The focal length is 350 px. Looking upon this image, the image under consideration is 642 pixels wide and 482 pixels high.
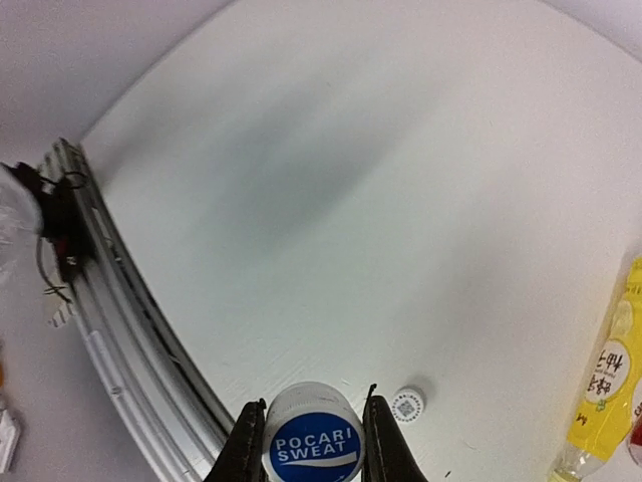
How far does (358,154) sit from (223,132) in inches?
7.22

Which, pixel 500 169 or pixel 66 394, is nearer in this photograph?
pixel 500 169

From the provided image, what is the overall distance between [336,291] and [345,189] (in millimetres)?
105

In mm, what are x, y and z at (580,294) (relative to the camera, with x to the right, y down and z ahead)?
(247, 49, 252)

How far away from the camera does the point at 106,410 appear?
32.8cm

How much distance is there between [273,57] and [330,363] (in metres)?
0.410

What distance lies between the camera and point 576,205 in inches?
10.91

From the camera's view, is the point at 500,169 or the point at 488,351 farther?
the point at 500,169

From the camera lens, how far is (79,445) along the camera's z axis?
0.324 m

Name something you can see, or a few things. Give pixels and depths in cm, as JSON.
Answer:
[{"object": "white cap", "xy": [313, 446], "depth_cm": 8.1}]

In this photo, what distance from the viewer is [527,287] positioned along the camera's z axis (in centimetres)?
27.0

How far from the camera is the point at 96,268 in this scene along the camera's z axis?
1.301 ft

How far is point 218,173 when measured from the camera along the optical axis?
1.314 feet

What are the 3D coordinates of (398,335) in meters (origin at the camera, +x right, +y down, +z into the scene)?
(0.074, 0.082, 0.289)

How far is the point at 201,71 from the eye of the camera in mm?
485

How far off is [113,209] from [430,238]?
41.8 centimetres

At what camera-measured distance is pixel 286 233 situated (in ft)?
1.146

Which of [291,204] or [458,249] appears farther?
[291,204]
